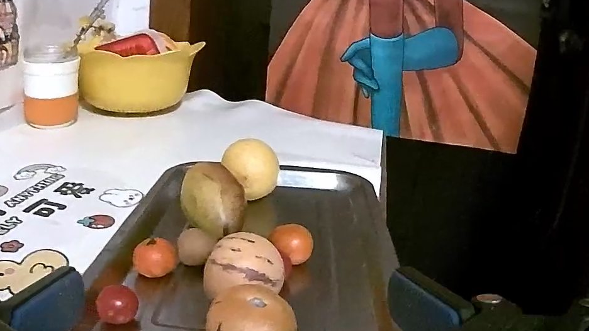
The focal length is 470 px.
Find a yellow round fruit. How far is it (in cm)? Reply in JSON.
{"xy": [251, 168], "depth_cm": 41.3}
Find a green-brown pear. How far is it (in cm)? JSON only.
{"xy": [213, 199], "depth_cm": 35.2}
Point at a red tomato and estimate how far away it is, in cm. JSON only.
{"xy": [116, 303], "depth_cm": 25.7}
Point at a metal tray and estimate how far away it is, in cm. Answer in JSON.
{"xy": [347, 221], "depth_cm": 40.1}
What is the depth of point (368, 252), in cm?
33.8
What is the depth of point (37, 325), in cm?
10.1
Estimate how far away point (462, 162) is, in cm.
97.8
